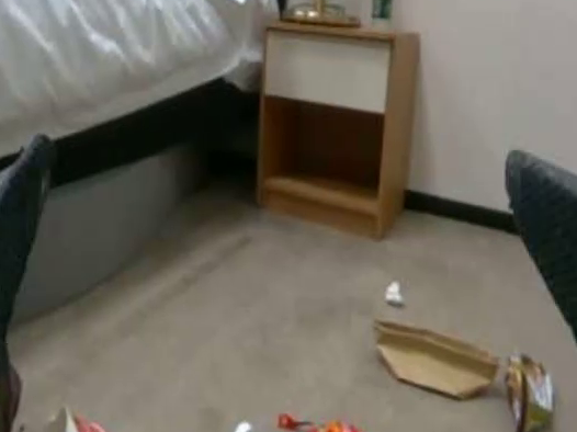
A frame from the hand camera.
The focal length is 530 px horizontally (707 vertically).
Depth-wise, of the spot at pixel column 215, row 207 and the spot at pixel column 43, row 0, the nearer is the spot at pixel column 43, row 0.
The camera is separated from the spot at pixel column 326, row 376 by 95 centimetres.
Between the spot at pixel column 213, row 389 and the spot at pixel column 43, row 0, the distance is 57 centimetres.
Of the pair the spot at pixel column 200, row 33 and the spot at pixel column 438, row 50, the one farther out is the spot at pixel column 438, row 50.
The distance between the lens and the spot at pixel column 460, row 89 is 159 centimetres.
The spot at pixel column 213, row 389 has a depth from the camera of 88 centimetres.
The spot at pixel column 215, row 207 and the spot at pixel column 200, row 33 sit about 47 centimetres from each other.
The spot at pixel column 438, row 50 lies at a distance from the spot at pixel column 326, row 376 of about 94 centimetres.
